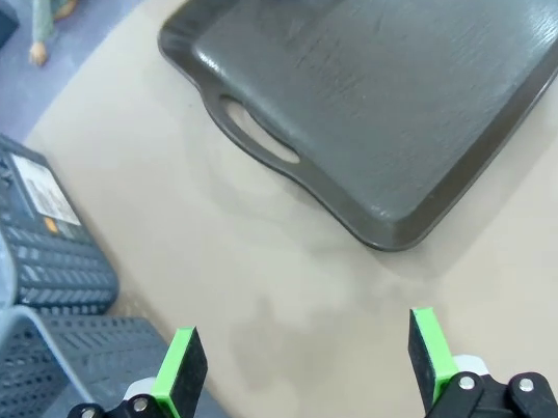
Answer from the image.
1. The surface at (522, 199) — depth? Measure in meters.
Roughly 0.24m.
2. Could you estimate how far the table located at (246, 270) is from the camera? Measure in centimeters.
About 28cm.
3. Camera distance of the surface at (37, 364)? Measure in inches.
Close to 9in.
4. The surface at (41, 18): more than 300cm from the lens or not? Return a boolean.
false
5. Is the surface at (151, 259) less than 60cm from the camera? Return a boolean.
true
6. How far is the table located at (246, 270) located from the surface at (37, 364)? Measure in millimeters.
Looks like 186mm.
